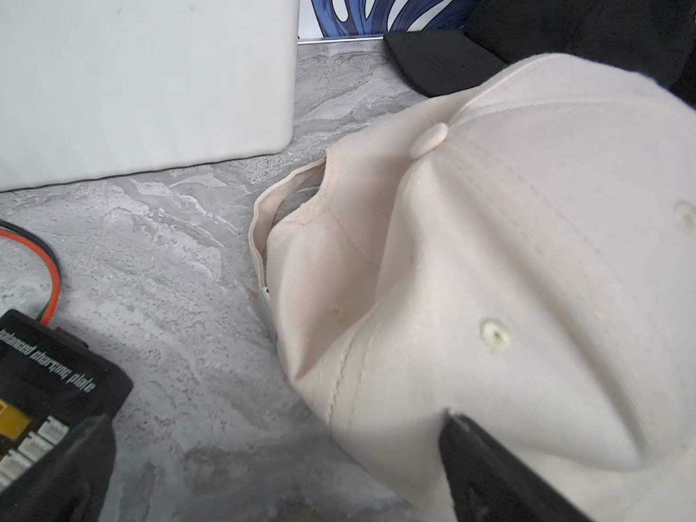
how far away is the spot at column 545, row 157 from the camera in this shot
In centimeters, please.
Around 12cm.
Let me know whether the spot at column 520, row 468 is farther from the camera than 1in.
yes
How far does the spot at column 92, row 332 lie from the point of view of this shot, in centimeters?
I'd estimate 15cm.
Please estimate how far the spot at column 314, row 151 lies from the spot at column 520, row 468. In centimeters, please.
Estimated: 21cm.
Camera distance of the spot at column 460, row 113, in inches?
The camera is 6in from the spot at column 460, row 113.
